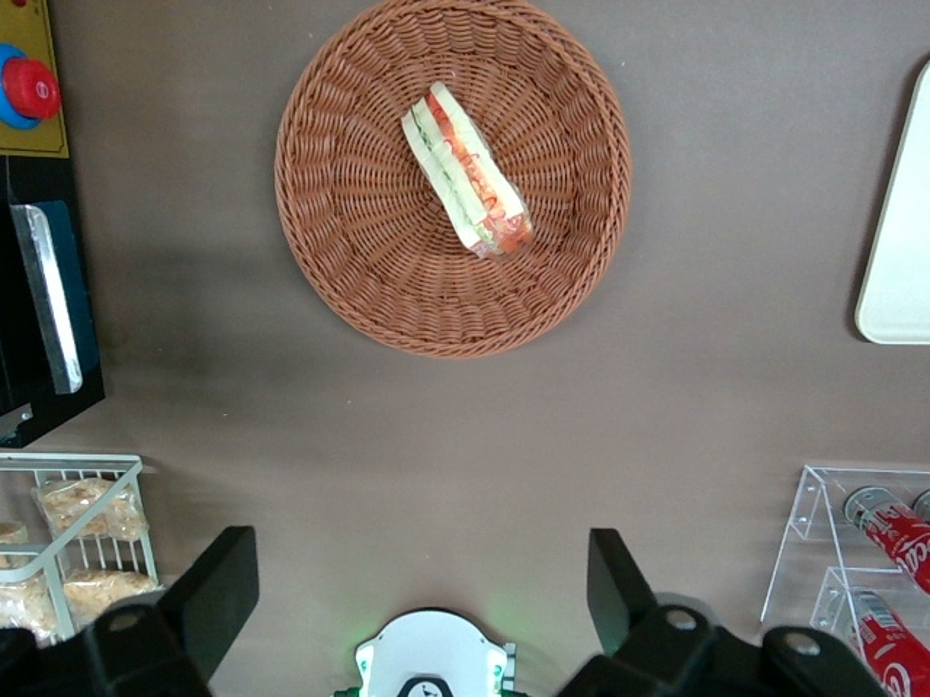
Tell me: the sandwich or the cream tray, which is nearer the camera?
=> the sandwich
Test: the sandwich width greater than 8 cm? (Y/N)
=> N
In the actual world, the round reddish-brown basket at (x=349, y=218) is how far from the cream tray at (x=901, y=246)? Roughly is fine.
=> 52 cm
